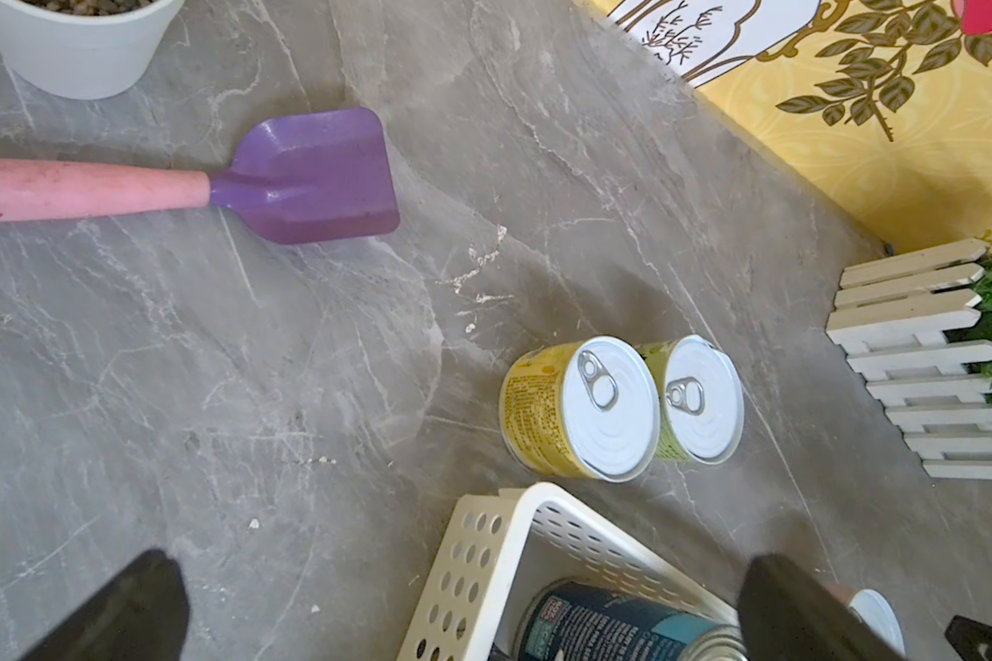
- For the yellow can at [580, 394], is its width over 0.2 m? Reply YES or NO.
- NO.
